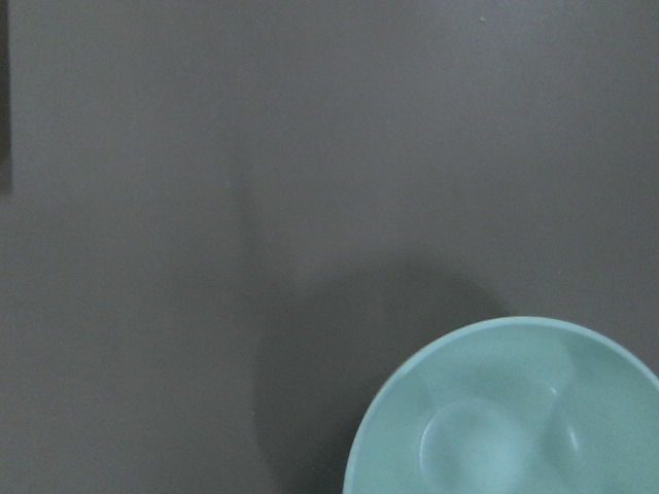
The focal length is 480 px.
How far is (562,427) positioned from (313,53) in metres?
0.216

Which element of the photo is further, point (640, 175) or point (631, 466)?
point (640, 175)

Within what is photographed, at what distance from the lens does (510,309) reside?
23.7 cm

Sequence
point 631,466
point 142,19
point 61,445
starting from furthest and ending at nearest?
point 142,19
point 61,445
point 631,466

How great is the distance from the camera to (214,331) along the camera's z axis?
230 mm

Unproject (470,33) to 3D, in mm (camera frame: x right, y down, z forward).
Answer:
(73, -114, 251)

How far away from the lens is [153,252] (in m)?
0.232

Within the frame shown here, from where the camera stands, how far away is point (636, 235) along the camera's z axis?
24.4 cm

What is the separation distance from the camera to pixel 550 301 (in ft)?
0.783

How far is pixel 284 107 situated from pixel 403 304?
0.115 m

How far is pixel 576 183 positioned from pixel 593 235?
1.09 inches

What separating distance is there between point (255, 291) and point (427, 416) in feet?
0.324

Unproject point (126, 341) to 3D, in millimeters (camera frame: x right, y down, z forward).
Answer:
(-97, 43, 228)

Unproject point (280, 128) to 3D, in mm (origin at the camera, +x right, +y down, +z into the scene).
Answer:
(-25, -61, 241)

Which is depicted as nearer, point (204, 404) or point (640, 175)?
point (204, 404)

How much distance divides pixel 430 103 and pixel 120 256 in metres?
0.173

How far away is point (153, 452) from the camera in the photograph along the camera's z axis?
0.733ft

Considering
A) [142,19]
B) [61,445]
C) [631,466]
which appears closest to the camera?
[631,466]

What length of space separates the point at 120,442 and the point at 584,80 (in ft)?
0.964

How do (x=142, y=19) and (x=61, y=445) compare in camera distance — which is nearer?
(x=61, y=445)

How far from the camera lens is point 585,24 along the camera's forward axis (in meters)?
0.255

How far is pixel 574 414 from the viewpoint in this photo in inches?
8.39

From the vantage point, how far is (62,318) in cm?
22.8
